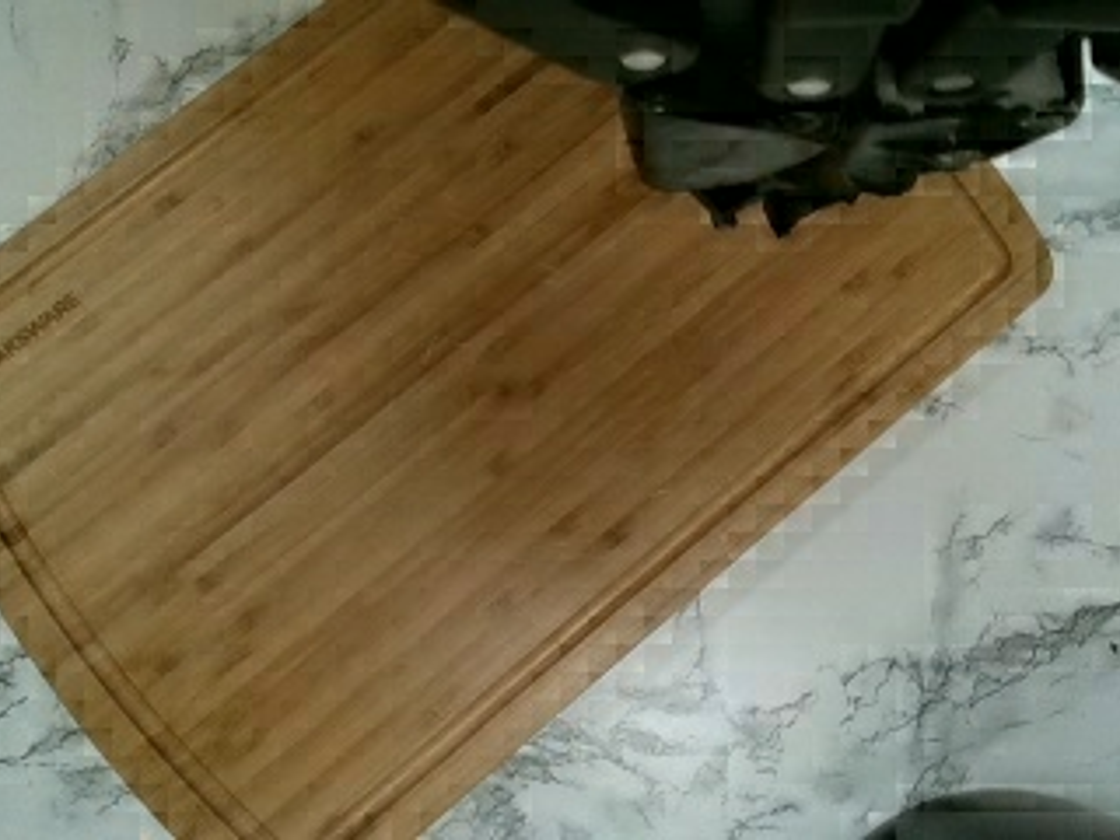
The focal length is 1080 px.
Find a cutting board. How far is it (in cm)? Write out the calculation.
Pixel: (418, 474)
Endpoints: (220, 85), (674, 609)
Size in the image = √((674 − 220)² + (609 − 85)²) = 693 px
True size ≈ 29.3 cm
Depth = focal length × true size ÷ size in the image = 1080 × 29.3 ÷ 693 = 45.7 cm
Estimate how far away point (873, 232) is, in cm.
44.1
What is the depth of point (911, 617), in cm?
42.6
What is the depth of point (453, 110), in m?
0.461
